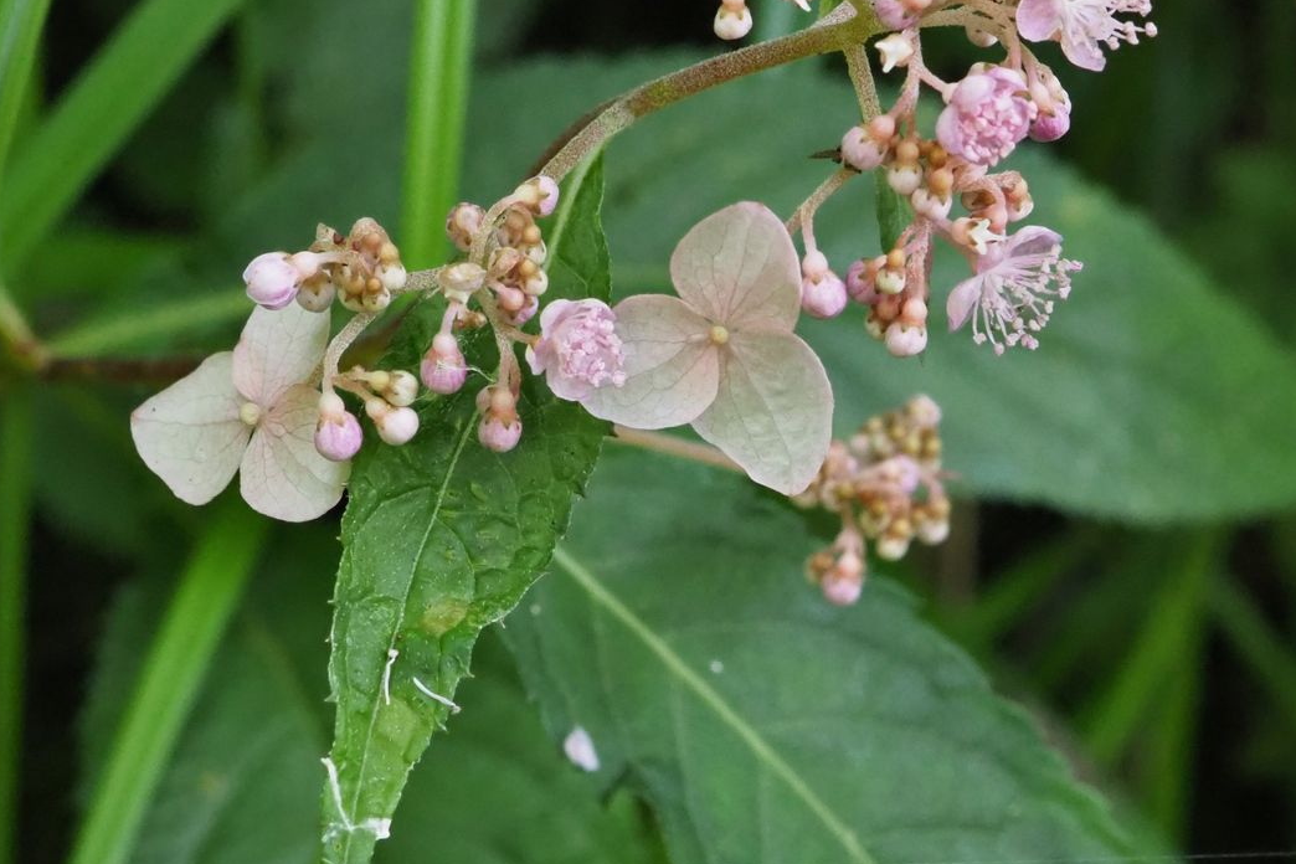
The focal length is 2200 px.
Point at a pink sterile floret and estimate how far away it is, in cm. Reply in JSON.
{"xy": [985, 116], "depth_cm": 20.1}
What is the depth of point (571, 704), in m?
0.250
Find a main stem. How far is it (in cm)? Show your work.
Position in the image: (699, 81)
Opposite edges: (533, 170), (865, 16)
Size in pixels = √((865 − 533)² + (170 − 16)²) = 366 px
Actual size ≈ 3.5 cm
Distance from the camera = focal length × actual size / size in pixels = 2200 × 3.5 / 366 = 21.0 cm
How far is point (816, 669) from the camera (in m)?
0.260
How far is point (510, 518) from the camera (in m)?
0.206
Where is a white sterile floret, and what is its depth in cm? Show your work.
Position in the image: (728, 351)
Opposite edges: (700, 220), (764, 486)
Size in pixels = √((764 − 700)² + (486 − 220)²) = 274 px
Actual size ≈ 2.6 cm
Distance from the camera = focal length × actual size / size in pixels = 2200 × 2.6 / 274 = 20.9 cm
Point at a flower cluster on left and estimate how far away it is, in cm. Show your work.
Position in the image: (309, 381)
Opposite edges: (143, 457), (595, 301)
Size in pixels = √((595 − 143)² + (457 − 301)²) = 478 px
Actual size ≈ 4.5 cm
Distance from the camera = focal length × actual size / size in pixels = 2200 × 4.5 / 478 = 20.7 cm
